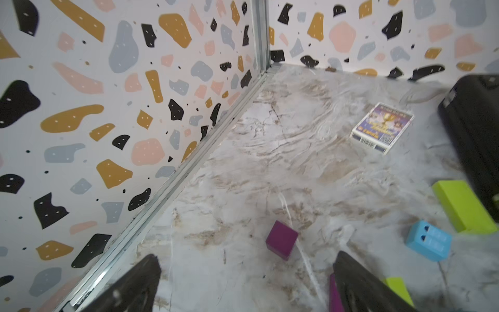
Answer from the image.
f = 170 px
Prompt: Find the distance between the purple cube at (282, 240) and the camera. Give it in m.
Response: 0.204m

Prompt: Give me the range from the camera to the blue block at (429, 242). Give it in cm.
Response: 19.0cm

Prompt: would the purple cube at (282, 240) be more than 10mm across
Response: Yep

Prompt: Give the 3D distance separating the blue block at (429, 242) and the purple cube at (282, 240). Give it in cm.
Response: 15.9cm

